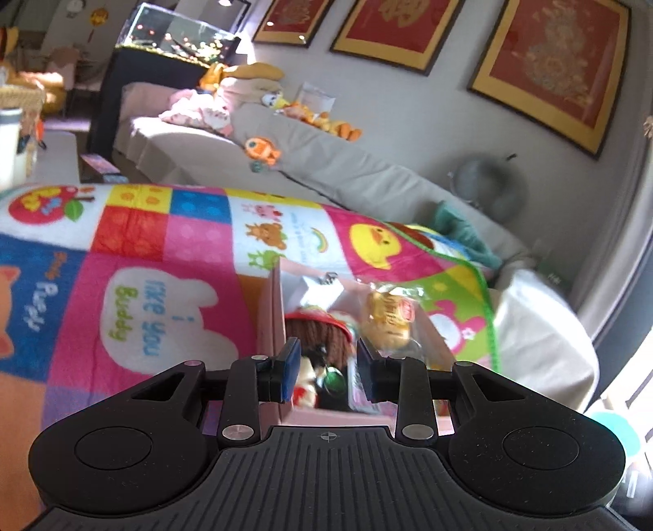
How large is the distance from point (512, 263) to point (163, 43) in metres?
2.60

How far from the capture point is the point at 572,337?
0.40 metres

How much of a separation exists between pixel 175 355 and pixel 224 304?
0.10 m

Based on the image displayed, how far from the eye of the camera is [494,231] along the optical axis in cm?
97.6

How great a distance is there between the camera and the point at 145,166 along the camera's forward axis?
1177 millimetres

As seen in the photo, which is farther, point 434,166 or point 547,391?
point 434,166

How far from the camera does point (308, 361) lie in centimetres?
20.6

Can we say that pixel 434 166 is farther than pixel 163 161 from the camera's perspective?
Yes

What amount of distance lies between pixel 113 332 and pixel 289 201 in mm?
430

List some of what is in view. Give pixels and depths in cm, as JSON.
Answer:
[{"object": "red-rimmed brown bowl", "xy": [322, 333], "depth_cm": 25.1}, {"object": "wrapped bun", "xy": [389, 319], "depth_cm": 31.2}, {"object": "grey sofa", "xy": [326, 172], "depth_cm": 134.2}, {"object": "fish tank", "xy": [176, 36], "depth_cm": 161.5}, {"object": "pink open box", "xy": [269, 322], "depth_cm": 26.0}, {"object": "play mat", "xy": [163, 286], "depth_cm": 29.7}]

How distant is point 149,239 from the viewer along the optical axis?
34.7 centimetres

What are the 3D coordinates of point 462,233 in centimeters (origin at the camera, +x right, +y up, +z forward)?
(43.8, 11.5, 92.1)

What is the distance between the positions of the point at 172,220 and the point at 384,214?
92.7 centimetres

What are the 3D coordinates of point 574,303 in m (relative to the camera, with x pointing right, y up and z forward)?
(0.747, -0.103, 0.697)

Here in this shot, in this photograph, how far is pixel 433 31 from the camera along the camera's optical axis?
1162mm

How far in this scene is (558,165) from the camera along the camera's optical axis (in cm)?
96.6

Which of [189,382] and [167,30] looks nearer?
[189,382]

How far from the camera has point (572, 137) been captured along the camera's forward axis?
902 mm
